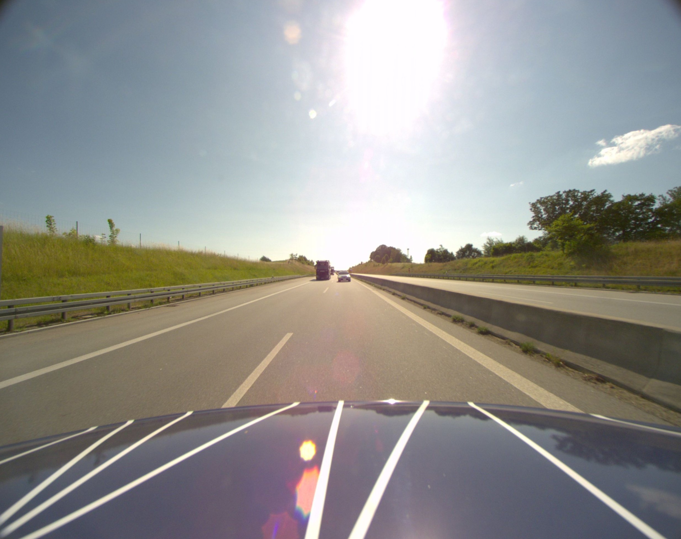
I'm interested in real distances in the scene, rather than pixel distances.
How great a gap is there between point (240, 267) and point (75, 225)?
20.3 m

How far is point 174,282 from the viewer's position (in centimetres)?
1814

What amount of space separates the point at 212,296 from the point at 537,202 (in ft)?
292

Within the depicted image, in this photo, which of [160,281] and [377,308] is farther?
[160,281]

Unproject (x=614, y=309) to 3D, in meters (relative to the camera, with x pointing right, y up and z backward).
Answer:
(11.32, -1.67, -10.36)

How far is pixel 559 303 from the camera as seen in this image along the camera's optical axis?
483 inches

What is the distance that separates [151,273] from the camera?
689 inches

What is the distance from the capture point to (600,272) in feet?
65.0

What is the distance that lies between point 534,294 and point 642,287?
17.5ft

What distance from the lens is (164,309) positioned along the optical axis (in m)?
12.8

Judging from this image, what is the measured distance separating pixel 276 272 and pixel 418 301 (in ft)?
154

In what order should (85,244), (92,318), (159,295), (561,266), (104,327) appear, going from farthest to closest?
1. (561,266)
2. (85,244)
3. (159,295)
4. (92,318)
5. (104,327)

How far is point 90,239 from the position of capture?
52.2ft

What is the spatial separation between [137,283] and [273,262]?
4917 centimetres

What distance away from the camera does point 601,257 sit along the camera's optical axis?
21.1m

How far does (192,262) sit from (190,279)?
5.25 metres

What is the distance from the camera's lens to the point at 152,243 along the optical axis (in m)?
21.5

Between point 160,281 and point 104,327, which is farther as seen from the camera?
point 160,281

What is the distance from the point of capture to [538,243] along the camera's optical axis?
77.4 metres

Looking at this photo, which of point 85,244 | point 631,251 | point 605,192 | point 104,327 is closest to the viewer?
point 104,327

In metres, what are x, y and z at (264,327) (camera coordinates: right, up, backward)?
(-2.36, -1.80, -7.75)

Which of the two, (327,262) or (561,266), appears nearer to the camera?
(561,266)

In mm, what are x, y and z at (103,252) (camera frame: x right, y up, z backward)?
(-15204, 1069, -16218)
